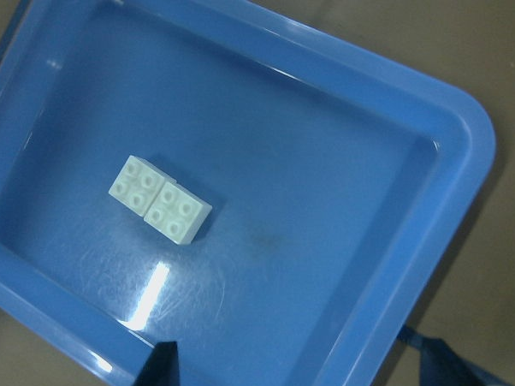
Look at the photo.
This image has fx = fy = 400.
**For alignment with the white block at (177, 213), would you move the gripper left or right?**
left

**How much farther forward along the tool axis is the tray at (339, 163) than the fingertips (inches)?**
roughly 4.7 in

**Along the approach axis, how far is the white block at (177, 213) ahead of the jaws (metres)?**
roughly 0.116 m

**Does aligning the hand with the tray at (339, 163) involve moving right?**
yes

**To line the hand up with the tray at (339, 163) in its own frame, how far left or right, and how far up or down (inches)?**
1.4 in right and 2.9 in up

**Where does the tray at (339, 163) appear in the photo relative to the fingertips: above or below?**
above

